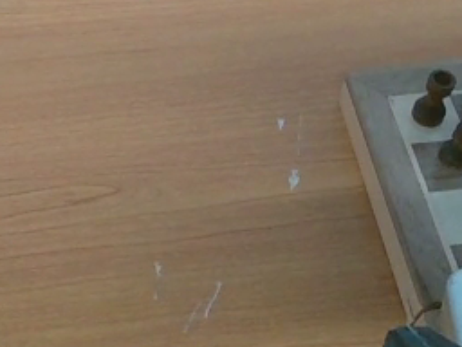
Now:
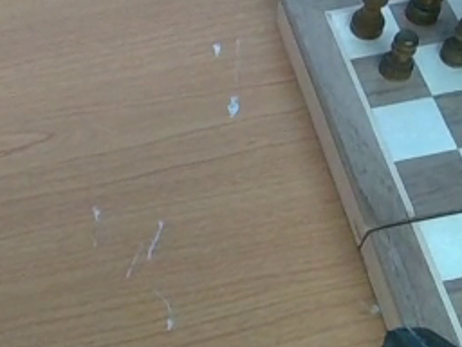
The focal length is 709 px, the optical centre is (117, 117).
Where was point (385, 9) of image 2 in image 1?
[447, 100]
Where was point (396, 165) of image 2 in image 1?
[451, 248]
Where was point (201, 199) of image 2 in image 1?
[259, 264]
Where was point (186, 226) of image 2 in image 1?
[243, 289]
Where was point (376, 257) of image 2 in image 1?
hidden
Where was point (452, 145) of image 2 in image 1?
out of view
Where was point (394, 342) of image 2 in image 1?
on the gripper
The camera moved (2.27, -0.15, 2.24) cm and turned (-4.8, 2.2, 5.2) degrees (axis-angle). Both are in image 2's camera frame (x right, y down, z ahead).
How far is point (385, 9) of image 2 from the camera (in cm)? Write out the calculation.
In image 1: (447, 100)
Lens distortion: small
Corrected for the turn = (447, 100) rotated by (4.8, -2.2, -5.2) degrees = (411, 13)
Disparity in x = 411 - 385 = 26 px
Pixels from centre = 411 - 117 = 294 px
Depth = (focal length * move right - pixels from centre * move ahead) / disparity = (709 * 2.27 - 294 * 2.24) / 26 = (1609.43 - 658.56) / 26 = 950.87 / 26 = 36.6 cm
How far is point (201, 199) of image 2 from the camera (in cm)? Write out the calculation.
In image 1: (259, 264)
Lens distortion: small
Corrected for the turn = (259, 264) rotated by (4.8, -2.2, -5.2) degrees = (239, 190)
Disparity in x = 239 - 201 = 38 px
Pixels from centre = 239 - 117 = 122 px
Depth = (focal length * move right - pixels from centre * move ahead) / disparity = (709 * 2.27 - 122 * 2.24) / 38 = (1609.43 - 273.28) / 38 = 1336.15 / 38 = 35.2 cm
